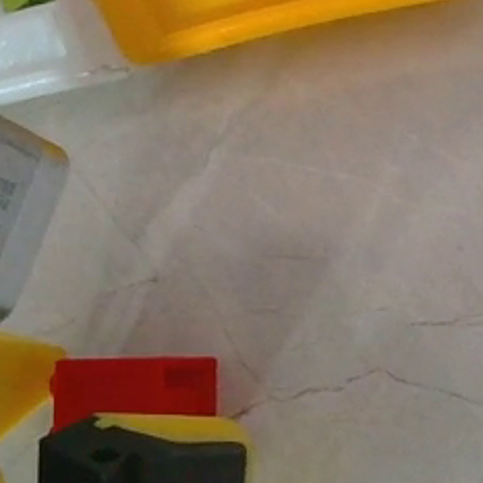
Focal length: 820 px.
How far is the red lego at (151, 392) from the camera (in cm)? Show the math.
Actual span ~ 4.9 cm
Opposite edges: (52, 395), (215, 391)
Span in pixels = sqrt((215 - 52)**2 + (395 - 391)**2) = 163 px
Depth = focal length * actual span / span in pixels = 820 * 4.9 / 163 = 24.7 cm
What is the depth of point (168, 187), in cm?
27.7
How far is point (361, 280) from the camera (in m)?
0.244
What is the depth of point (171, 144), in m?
0.280
